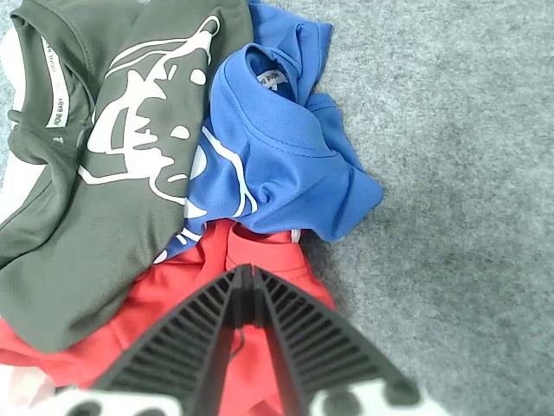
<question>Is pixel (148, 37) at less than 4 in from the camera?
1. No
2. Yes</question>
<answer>1</answer>
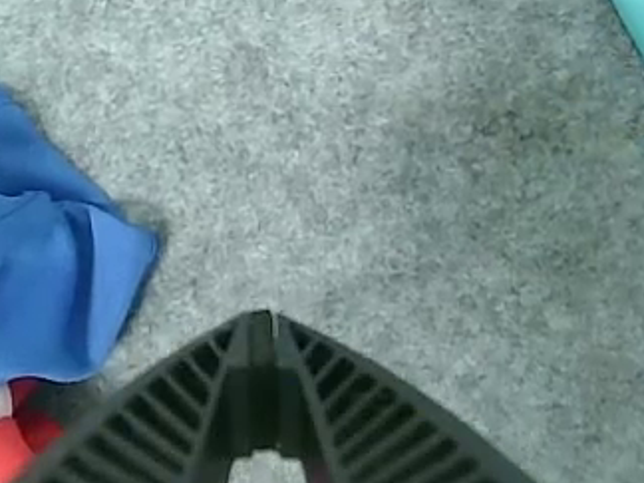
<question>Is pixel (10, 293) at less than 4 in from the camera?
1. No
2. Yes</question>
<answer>1</answer>
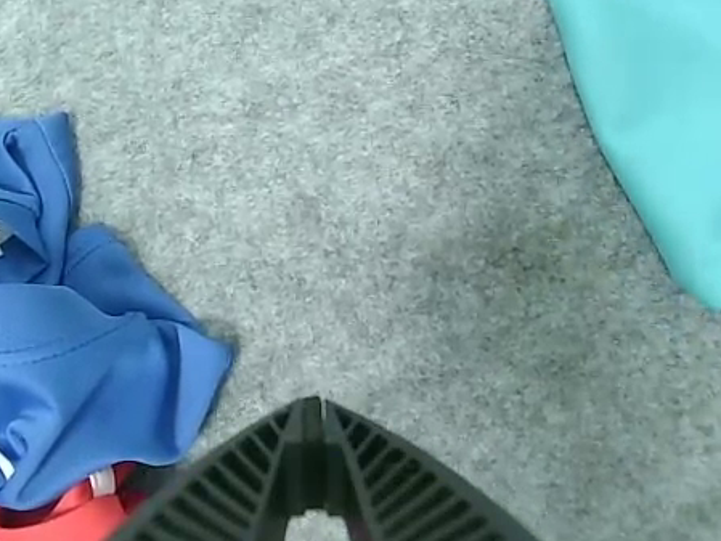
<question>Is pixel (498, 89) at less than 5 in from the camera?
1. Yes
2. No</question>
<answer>2</answer>
